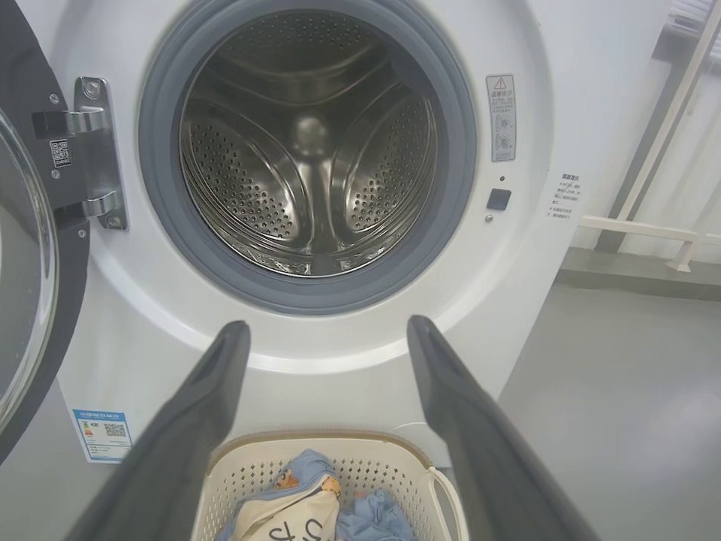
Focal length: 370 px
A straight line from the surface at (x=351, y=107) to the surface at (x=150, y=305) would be forty-eight centimetres long.
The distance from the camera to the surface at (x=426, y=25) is thirty-three centimetres.
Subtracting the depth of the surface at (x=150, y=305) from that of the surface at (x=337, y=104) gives twenty-six centimetres.
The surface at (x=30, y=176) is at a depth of nineteen centimetres.
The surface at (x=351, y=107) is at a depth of sixty-seven centimetres.
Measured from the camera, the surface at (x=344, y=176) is seventy-two centimetres away.
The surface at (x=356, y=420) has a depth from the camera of fifty-one centimetres.
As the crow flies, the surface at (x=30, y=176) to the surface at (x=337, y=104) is fifty-six centimetres.
